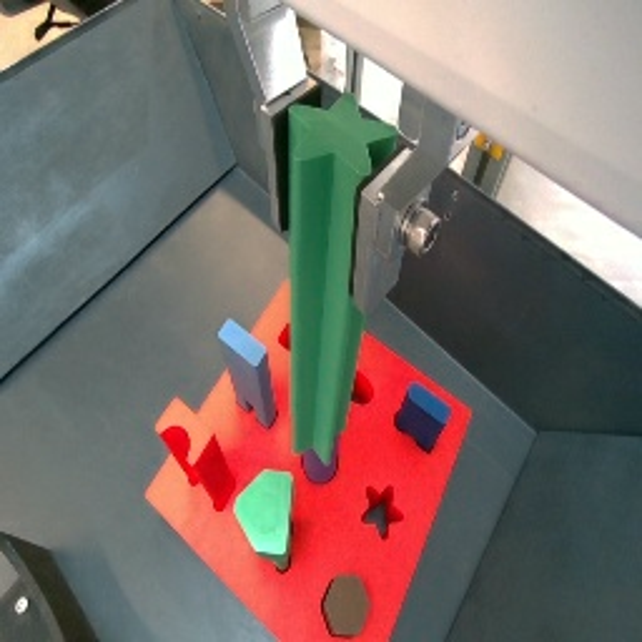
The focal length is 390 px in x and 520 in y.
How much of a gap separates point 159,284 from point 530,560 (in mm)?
478

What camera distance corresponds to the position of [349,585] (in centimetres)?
28.6

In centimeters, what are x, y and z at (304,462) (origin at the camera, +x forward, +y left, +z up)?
(34.7, 0.8, -9.4)

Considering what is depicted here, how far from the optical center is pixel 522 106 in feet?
0.217

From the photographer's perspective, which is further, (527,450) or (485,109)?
(527,450)

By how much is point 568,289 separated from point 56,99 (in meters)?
0.597

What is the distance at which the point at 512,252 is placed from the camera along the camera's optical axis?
1.234 ft

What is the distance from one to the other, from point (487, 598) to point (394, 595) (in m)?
0.095

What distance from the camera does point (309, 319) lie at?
162mm

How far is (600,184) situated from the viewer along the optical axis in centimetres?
6.3

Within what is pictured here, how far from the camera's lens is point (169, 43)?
0.552 meters

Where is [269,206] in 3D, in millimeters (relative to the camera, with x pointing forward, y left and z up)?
(575, 65, 125)

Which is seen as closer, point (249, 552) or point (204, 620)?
point (249, 552)

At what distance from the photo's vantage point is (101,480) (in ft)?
1.360

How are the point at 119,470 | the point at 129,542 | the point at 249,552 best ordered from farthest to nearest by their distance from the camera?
the point at 119,470 > the point at 129,542 > the point at 249,552

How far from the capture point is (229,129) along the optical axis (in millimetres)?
586

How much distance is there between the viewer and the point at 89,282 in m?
0.499

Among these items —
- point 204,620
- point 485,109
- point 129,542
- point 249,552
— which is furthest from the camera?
point 129,542

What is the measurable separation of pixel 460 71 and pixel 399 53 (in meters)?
0.014

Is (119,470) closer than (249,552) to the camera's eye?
No

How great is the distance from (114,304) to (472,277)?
0.438 meters

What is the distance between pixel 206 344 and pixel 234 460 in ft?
0.471

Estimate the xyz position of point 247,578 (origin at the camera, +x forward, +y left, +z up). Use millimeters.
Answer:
(333, 57, -165)
